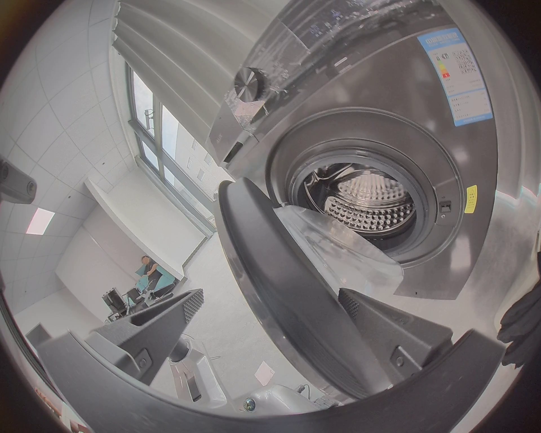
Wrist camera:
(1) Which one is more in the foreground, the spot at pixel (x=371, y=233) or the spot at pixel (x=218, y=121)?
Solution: the spot at pixel (x=218, y=121)
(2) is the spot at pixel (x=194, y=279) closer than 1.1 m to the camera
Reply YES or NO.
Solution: NO
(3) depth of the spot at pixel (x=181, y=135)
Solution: 1.55 m
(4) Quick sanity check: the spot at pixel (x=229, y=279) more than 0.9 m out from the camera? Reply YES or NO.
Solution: YES
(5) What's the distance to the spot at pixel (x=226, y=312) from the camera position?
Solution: 1.08 m
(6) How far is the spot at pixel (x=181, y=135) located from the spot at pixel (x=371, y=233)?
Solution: 2.16 m
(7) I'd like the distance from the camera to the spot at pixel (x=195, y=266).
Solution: 2.84 m
